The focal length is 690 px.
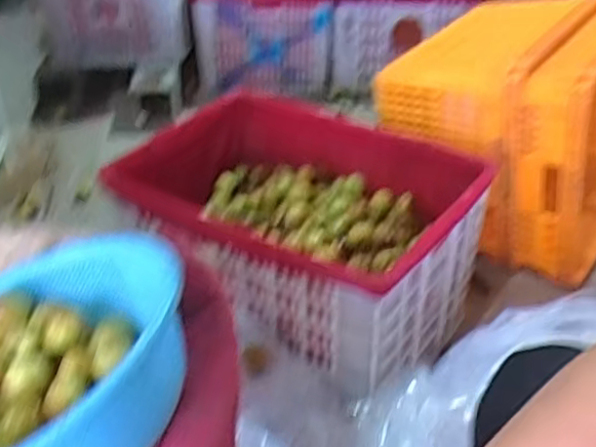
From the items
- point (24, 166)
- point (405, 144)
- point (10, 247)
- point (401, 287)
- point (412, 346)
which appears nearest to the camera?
point (10, 247)

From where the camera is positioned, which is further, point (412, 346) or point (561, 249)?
point (561, 249)

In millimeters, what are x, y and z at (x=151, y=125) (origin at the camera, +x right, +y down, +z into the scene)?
(-400, -267, 1897)

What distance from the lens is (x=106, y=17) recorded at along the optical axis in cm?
174.2

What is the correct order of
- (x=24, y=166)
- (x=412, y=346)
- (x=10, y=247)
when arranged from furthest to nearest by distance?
1. (x=24, y=166)
2. (x=412, y=346)
3. (x=10, y=247)

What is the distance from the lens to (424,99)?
3.966ft

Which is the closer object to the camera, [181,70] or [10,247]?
[10,247]

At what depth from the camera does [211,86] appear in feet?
6.56

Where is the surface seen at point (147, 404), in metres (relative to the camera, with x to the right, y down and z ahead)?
(-0.107, 0.129, 0.494)

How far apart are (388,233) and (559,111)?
322 mm

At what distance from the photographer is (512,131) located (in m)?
1.10

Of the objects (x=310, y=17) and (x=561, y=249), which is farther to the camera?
(x=310, y=17)

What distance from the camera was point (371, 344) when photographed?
0.86m

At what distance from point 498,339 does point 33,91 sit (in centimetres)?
135.6

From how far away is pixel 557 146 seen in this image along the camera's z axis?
1.11 metres

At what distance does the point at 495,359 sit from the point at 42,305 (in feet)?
1.72

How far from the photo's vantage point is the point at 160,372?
50.8cm

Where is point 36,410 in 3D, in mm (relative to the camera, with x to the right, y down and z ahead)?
(-202, 145, 541)

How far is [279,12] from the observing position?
5.933 feet

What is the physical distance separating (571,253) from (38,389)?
0.93 metres

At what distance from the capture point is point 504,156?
113.3cm

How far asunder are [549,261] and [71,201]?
0.96 m

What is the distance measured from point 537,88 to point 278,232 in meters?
0.46
